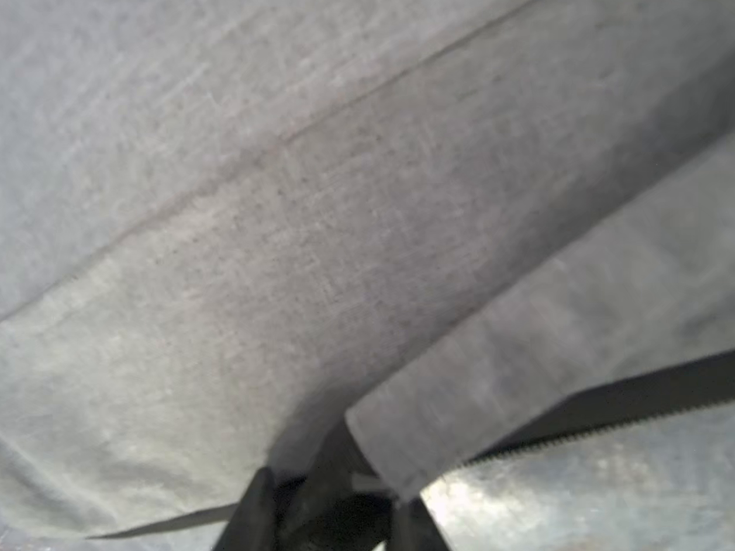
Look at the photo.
Operator: I'd like to know the distance between the flat grey laptop bag at pixel (187, 139) and the spot at (404, 297).
Robot: Approx. 5.8 cm.
Operator: How much distance separates the camera from the spot at (397, 274)?
Robot: Approx. 8.6 cm.
Operator: camera to the flat grey laptop bag at pixel (187, 139) distance pls
Robot: Approx. 8.3 cm.
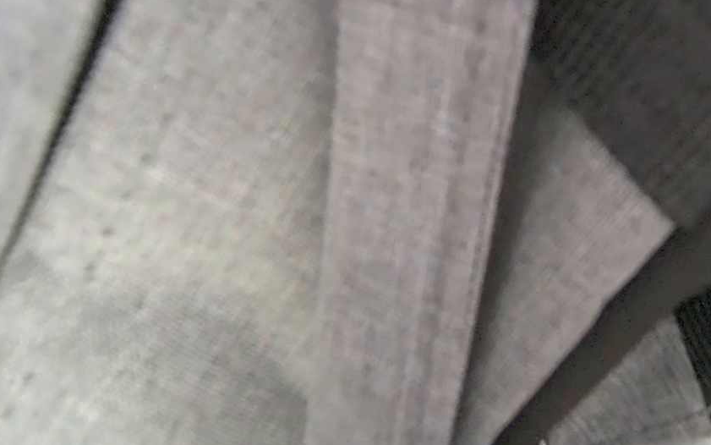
Operator: I'd like to know the distance between the spot at (89, 34) and the spot at (49, 256).
Robot: Approx. 2.6 cm.
Operator: How much distance separates the camera from the spot at (89, 253)?
Robot: Approx. 8.0 cm.
Operator: camera to the spot at (144, 256) distance pls
Robot: Approx. 8.0 cm.
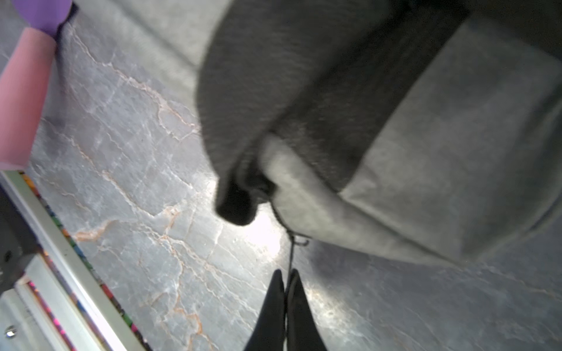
Operator: I'd like to know the distance between the spot at (100, 283) and the spot at (90, 17).
Robot: Approx. 19.8 cm.
Operator: How much distance separates the camera from the spot at (142, 76)?
Robot: Approx. 14.6 cm.
Operator: camera to the spot at (100, 283) distance pls
Robot: Approx. 15.9 cm.
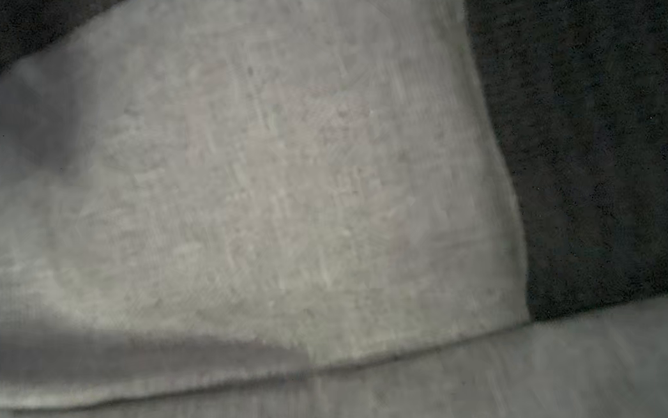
Operator: I'd like to know the distance between the spot at (301, 162) and the bag at pixel (239, 190).
Robot: Approx. 1.2 cm.
Operator: How much distance separates the camera from the bag at pixel (239, 190)?
Robot: Approx. 7.8 cm.
Operator: camera to the spot at (652, 201) distance pls
Robot: Approx. 7.5 cm.
